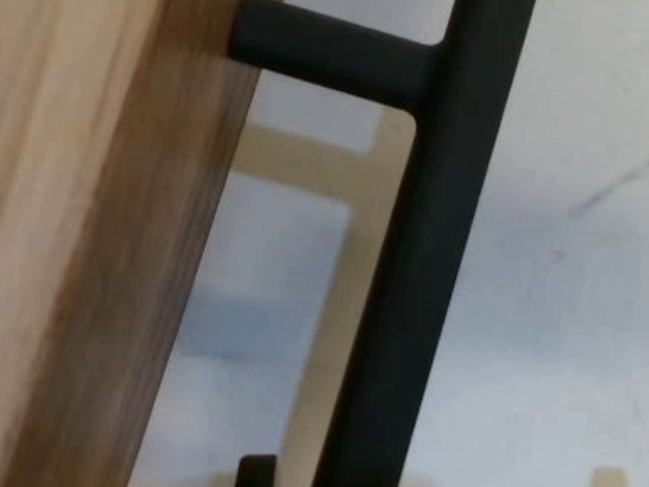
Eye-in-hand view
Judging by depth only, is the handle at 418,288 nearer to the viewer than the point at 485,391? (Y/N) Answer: Y
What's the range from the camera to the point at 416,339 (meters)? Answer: Maybe 0.173 m.
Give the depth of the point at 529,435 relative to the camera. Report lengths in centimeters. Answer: It's roughly 25.3 cm from the lens.
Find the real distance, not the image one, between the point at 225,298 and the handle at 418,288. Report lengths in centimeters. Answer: About 10.0 cm.
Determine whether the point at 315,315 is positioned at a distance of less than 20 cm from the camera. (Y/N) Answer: N
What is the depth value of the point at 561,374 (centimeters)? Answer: 25.7 cm from the camera.
